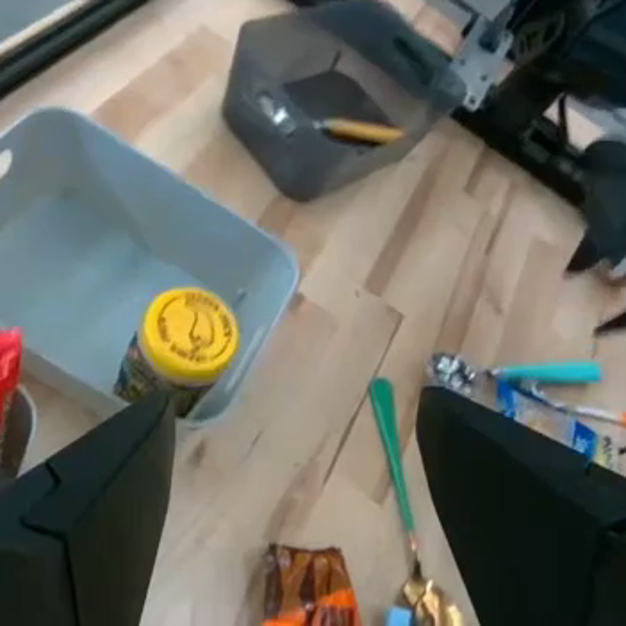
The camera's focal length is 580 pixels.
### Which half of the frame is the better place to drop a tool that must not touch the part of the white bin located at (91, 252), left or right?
right

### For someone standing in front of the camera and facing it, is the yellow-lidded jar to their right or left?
right

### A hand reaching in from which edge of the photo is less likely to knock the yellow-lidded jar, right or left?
right

